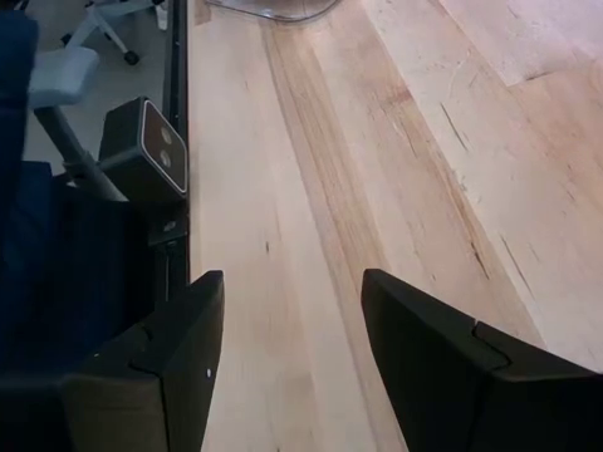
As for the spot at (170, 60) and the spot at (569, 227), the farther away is the spot at (170, 60).
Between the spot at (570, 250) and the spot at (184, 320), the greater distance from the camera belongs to the spot at (570, 250).
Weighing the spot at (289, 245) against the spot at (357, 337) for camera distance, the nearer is the spot at (357, 337).
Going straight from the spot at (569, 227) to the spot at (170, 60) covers 12 inches.
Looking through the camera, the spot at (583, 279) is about 7 inches away.
